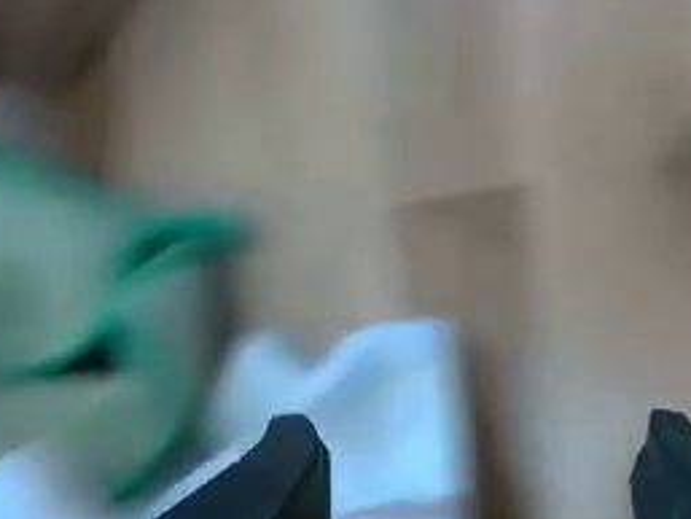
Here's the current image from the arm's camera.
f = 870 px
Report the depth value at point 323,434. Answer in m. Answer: roughly 0.206 m
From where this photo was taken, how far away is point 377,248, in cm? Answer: roughly 24.2 cm
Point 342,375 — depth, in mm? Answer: roughly 211 mm
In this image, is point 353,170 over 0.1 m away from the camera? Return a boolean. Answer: true
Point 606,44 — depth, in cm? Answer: roughly 22.2 cm
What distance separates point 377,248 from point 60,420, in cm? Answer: roughly 9.8 cm
